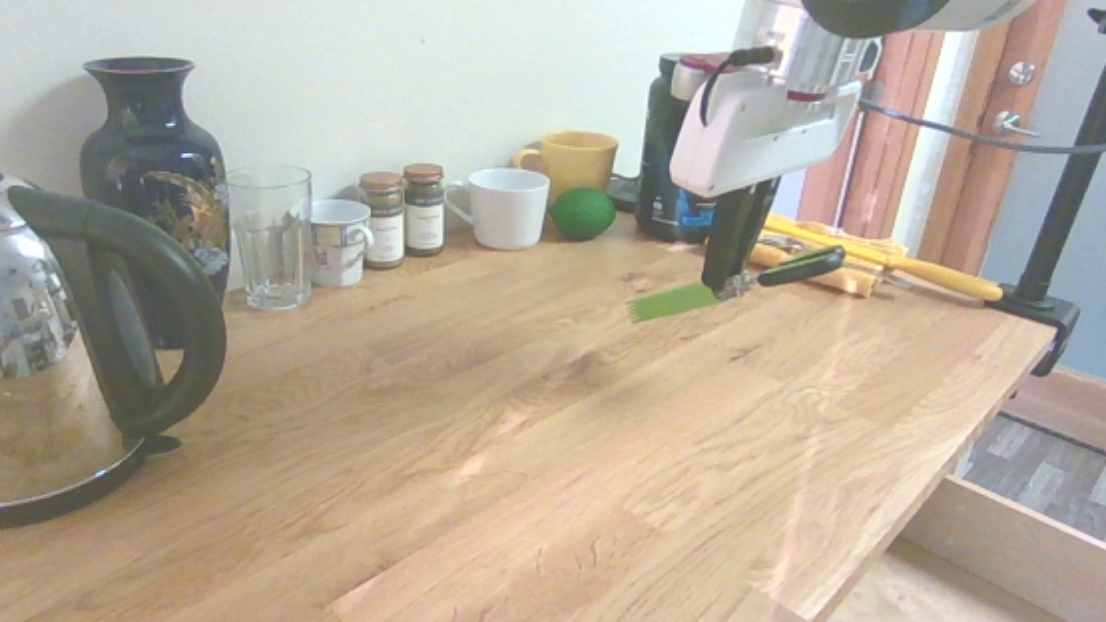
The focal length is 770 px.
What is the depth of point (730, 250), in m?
0.617
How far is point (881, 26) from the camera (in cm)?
40.1
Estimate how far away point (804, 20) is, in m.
0.505
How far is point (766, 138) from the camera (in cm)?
54.3
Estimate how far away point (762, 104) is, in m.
0.515
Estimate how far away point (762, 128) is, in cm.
53.8
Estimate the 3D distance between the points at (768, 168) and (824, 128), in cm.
7.9
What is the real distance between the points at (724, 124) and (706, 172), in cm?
3.3
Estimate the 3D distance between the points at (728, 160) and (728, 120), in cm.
2.9
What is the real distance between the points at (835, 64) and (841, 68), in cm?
0.7
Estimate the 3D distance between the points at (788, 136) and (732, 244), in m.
0.093
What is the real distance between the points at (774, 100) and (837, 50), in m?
0.050
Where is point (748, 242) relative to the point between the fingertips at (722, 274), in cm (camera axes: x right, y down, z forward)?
1.5, -2.5, -2.1
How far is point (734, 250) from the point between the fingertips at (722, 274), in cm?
3.7
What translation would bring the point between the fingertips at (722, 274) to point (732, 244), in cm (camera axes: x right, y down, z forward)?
-0.1, -2.3, -3.3
